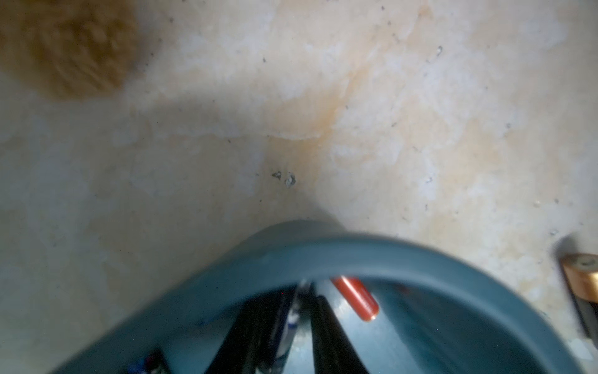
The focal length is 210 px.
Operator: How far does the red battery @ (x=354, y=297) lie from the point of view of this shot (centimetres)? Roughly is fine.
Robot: It's about 9 cm away.
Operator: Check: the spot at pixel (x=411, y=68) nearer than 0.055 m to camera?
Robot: Nope.
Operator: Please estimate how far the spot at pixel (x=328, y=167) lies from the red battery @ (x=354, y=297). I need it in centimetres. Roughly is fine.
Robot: My estimate is 5 cm.
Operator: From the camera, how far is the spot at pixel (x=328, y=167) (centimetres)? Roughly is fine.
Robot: Around 10 cm.
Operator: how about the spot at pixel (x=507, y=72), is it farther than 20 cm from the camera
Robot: Nope.
